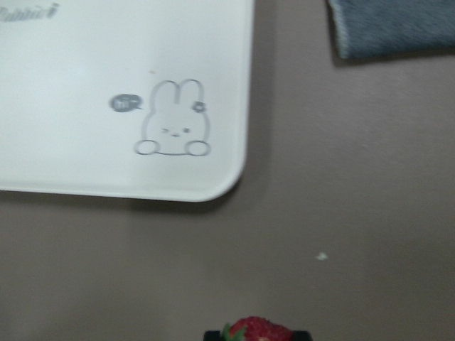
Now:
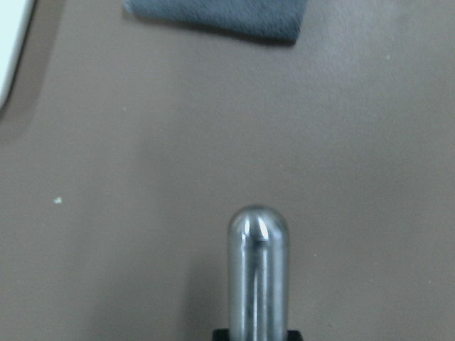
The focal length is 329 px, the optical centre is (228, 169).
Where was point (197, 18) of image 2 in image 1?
[419, 44]
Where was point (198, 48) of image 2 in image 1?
[423, 72]
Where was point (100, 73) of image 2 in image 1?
[329, 119]
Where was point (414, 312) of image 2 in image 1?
out of view
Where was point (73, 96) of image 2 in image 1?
[308, 148]
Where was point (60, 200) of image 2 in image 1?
[324, 256]
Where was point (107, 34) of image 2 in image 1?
[325, 84]
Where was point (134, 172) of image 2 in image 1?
[399, 207]
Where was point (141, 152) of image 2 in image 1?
[399, 184]
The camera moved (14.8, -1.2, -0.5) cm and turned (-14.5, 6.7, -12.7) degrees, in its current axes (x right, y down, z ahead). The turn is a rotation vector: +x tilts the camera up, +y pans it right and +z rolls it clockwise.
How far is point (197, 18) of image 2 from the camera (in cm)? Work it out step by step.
In image 1: (419, 44)
Lens distortion: small
With the camera's turn undone = (419, 44) rotated by (14.5, -6.7, 12.7) degrees = (422, -4)
Shift in x = 422 - 197 = 225 px
Pixels from centre = 422 - 228 = 194 px
Depth = (focal length * move right - pixels from centre * move ahead) / shift = (329 * 14.8 - 194 * (-0.5)) / 225 = (4869.2 - (-97)) / 225 = 4966.2 / 225 = 22.1 cm
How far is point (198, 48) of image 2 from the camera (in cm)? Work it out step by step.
In image 1: (423, 72)
Lens distortion: small
With the camera's turn undone = (423, 72) rotated by (14.5, -6.7, 12.7) degrees = (415, 28)
Shift in x = 415 - 198 = 217 px
Pixels from centre = 415 - 228 = 187 px
Depth = (focal length * move right - pixels from centre * move ahead) / shift = (329 * 14.8 - 187 * (-0.5)) / 217 = (4869.2 - (-93.5)) / 217 = 4962.7 / 217 = 22.9 cm
